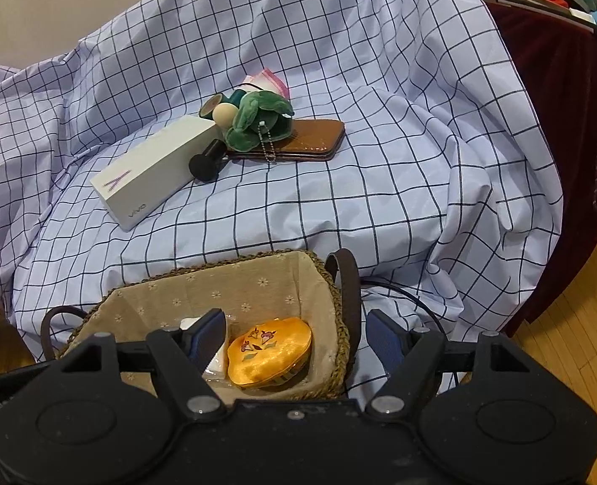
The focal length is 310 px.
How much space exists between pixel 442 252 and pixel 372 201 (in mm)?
91

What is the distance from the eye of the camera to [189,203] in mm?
362

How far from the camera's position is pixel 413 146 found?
1.137 feet

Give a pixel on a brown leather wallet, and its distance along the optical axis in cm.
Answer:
(311, 141), 36.8 cm

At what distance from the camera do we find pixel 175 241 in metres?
0.322

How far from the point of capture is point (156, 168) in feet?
1.152

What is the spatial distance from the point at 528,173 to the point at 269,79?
1.306ft

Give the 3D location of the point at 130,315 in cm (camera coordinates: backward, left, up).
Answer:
(-30.3, 18.3, -8.1)

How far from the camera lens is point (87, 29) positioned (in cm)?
43.4

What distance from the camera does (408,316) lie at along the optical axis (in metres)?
0.288

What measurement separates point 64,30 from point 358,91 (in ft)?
2.085

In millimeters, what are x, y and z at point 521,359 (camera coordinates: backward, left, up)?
(-64, -59, -32)

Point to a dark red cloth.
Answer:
(555, 86)

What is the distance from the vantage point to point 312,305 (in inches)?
10.88

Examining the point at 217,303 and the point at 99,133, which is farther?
the point at 99,133

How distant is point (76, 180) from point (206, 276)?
383 mm

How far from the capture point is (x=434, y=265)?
309 mm

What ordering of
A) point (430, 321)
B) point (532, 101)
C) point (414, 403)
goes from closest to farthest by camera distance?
point (414, 403)
point (532, 101)
point (430, 321)

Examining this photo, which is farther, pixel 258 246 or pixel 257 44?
pixel 257 44
